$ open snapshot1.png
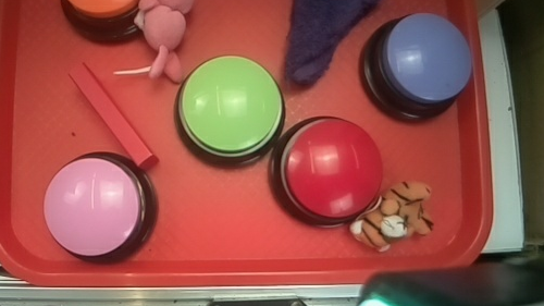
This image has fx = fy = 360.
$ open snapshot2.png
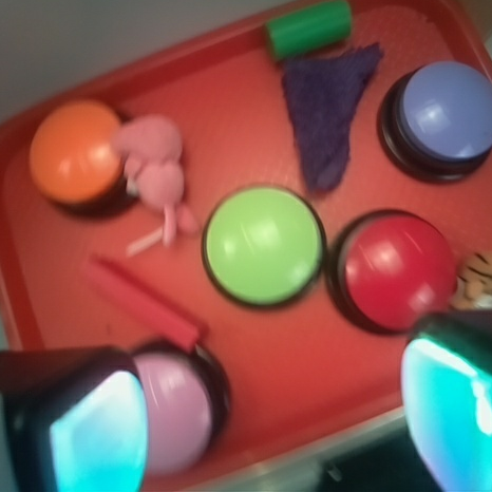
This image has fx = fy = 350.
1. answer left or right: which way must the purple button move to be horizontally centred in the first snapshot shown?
right
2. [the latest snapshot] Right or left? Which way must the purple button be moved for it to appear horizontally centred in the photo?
left
